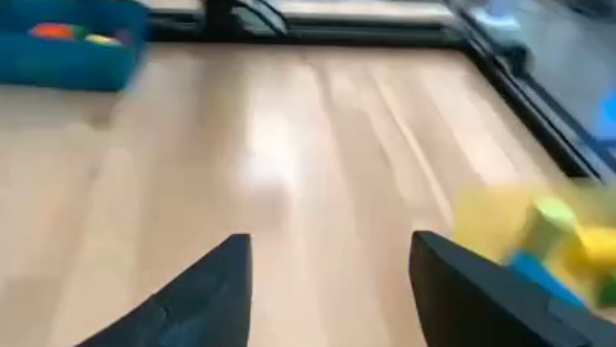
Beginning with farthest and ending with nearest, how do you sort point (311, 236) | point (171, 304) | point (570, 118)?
1. point (570, 118)
2. point (311, 236)
3. point (171, 304)

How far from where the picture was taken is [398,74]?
682 mm

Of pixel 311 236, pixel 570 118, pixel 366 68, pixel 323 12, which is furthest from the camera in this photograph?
pixel 570 118

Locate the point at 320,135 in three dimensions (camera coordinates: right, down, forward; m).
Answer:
(0.012, -0.042, 0.549)

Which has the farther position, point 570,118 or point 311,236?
point 570,118

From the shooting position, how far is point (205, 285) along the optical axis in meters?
0.08

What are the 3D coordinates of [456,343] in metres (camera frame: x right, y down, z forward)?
(0.025, 0.029, 0.087)

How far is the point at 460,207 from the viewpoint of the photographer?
398mm

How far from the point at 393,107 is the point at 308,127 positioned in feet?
0.39

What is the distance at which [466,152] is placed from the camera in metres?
0.55

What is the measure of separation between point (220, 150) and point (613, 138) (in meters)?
2.43

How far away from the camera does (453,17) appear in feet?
2.75

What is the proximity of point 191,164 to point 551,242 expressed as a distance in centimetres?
32.1

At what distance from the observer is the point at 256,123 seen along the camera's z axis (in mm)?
552

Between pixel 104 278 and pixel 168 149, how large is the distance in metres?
0.17

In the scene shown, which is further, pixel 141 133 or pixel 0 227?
pixel 141 133

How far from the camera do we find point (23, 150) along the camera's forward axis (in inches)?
18.59

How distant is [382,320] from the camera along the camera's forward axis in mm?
368

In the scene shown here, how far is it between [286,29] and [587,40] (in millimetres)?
3321

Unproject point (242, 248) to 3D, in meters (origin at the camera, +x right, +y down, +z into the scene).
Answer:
(-0.013, 0.014, 0.095)

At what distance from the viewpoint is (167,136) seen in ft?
1.69

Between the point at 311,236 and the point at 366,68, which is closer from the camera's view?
the point at 311,236

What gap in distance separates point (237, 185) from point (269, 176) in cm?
3.4
